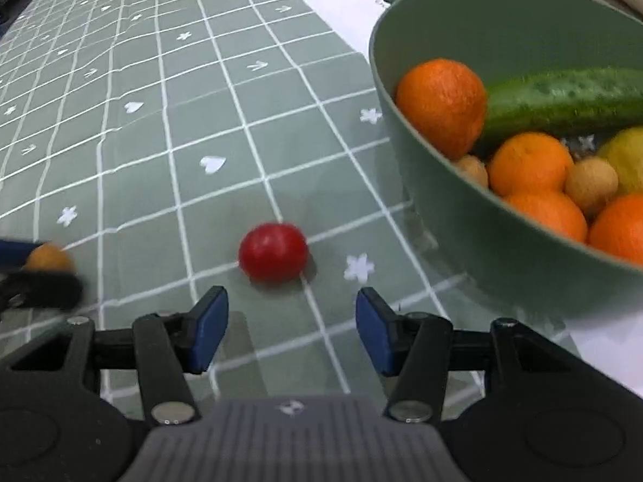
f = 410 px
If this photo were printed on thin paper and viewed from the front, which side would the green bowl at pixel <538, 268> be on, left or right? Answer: Right.
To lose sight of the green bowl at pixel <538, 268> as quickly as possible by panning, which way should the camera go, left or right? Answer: Left.
